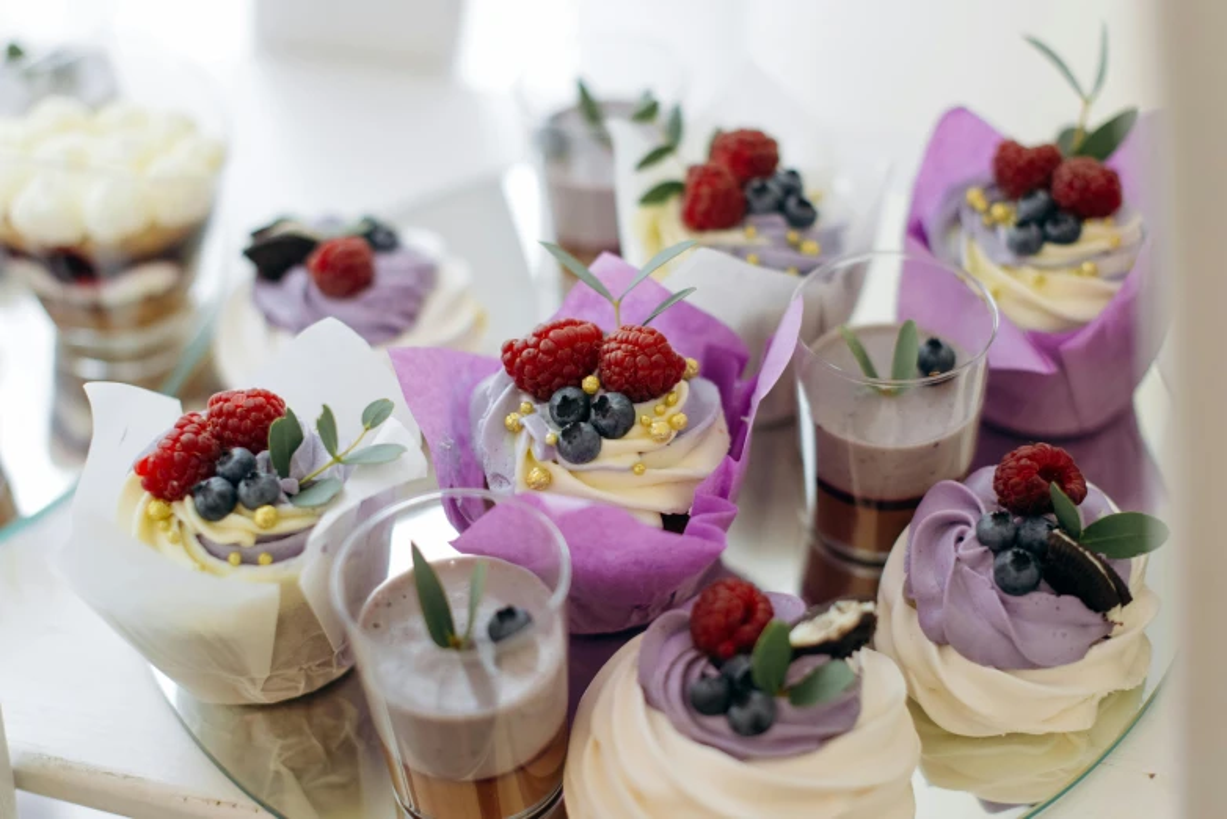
I'm wondering whether the glass dessert cup at pixel (887, 413) is less wide than 2 centimeters. Reply YES or NO.
Answer:
NO
Give me a length estimate for the glass dessert cup at pixel (887, 413). Report lengths in centimeters.
Answer:
9.0 centimeters
How much jaw opening does the shot glass dessert at pixel (463, 650) require? Report lengths in centimeters.
Answer:
4.5 centimeters
How wide must the gripper open to fit around the white cream swirl at pixel (1011, 691)? Report lengths in centimeters.
Answer:
6.1 centimeters
Do you know how wide the purple frosting swirl at pixel (976, 593) is? Report lengths in centimeters.
Answer:
5.0 centimeters
From the camera's point of view, is the cupcake at pixel (746, 717) or the glass dessert cup at pixel (887, 413) farther away?
Answer:
The glass dessert cup
